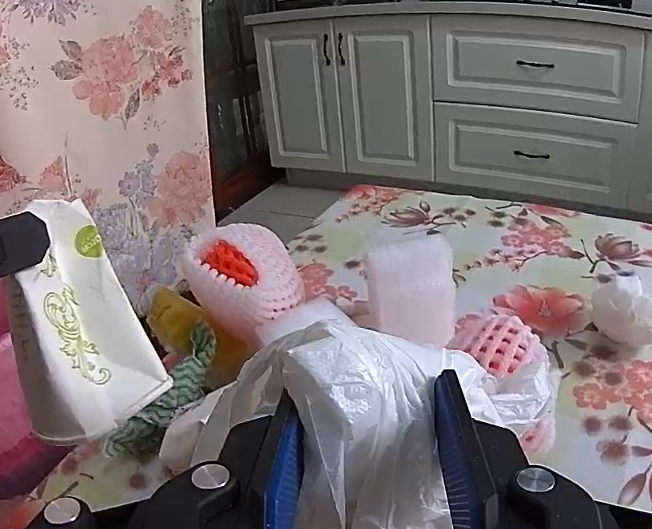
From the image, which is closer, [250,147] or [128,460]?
[128,460]

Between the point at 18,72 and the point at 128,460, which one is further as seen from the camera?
the point at 18,72

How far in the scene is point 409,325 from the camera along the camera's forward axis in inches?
12.07

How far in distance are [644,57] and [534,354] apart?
1.510 metres

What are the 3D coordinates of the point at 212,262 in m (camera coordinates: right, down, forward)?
(-0.066, -0.001, 0.282)

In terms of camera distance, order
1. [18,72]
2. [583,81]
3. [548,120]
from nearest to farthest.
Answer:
[18,72], [583,81], [548,120]

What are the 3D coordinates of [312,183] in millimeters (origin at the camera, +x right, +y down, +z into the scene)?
(-60, -358, 2154)

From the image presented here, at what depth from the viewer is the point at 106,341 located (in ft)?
0.548

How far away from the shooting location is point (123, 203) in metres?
0.649

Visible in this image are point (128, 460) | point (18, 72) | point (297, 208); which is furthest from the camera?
point (297, 208)

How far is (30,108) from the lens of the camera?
1.575ft

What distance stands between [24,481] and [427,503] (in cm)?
35.1

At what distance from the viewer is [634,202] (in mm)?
1466

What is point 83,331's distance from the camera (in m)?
0.163

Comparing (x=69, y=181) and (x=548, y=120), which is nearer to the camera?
(x=69, y=181)

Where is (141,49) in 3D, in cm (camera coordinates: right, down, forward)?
(-26.4, -30.0, 61.3)

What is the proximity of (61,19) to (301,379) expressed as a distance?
23.84 inches

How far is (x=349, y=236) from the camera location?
498 mm

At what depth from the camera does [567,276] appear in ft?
1.280

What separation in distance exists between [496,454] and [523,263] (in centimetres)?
36.7

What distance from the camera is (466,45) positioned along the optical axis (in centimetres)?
151.3

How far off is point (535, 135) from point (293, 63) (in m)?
0.981

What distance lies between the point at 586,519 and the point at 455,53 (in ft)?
5.646
